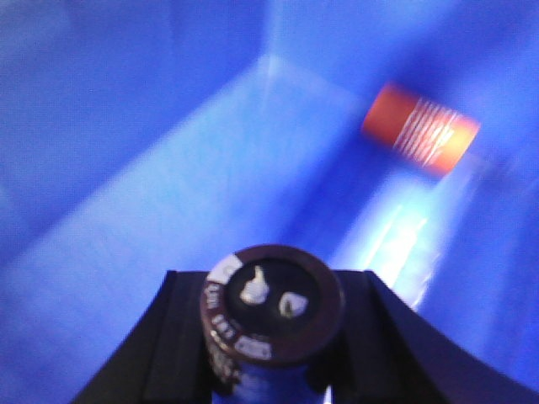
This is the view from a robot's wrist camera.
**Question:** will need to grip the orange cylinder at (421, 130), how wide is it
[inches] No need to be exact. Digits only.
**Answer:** 2

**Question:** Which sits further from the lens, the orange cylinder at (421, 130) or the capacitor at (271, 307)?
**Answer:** orange cylinder

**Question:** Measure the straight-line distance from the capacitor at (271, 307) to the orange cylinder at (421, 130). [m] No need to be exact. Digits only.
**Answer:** 0.29

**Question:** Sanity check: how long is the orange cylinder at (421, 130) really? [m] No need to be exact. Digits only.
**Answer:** 0.08

